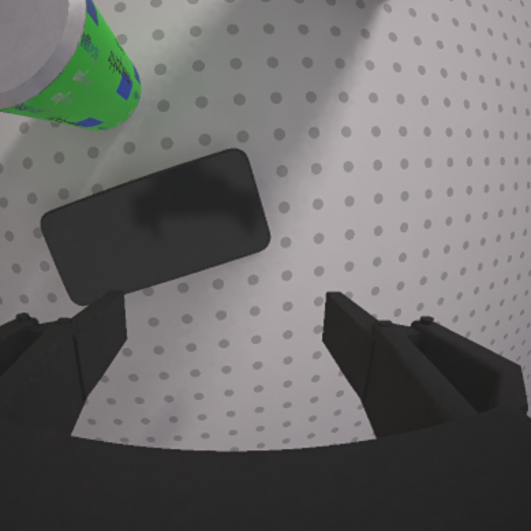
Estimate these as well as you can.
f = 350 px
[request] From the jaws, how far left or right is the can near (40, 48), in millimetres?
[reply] About 52 millimetres left.
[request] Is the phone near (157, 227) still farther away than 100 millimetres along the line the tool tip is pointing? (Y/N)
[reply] N.
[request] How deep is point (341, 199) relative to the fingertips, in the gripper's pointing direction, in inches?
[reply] Estimated 4.1 inches.
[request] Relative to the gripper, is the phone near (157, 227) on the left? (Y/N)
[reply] Y.
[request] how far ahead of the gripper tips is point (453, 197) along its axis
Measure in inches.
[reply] 4.6 inches in the pointing direction.
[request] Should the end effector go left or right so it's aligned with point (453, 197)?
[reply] Pretty sure it's right.
